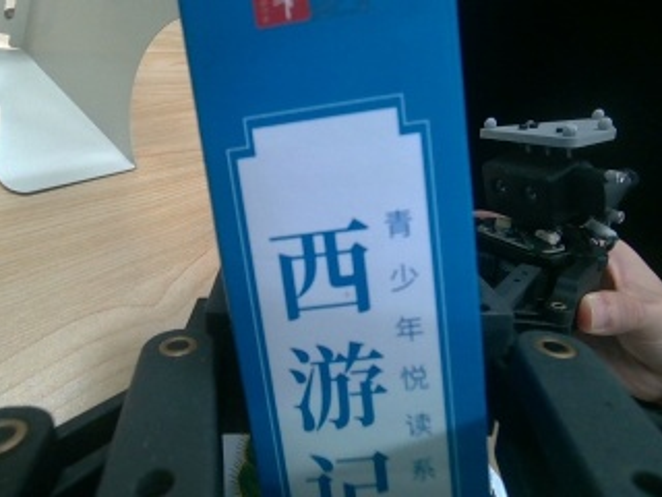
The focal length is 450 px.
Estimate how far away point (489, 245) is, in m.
0.235
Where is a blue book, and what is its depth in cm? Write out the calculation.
Position in the image: (327, 83)
Edges: (221, 257), (473, 236)
Span in pixels = √((473 - 221)² + (257 - 236)²) = 253 px
True span ≈ 3.5 cm
Depth = focal length · true span / span in pixels = 450 · 3.5 / 253 = 6.2 cm
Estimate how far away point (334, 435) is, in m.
0.071
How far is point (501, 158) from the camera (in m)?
0.237
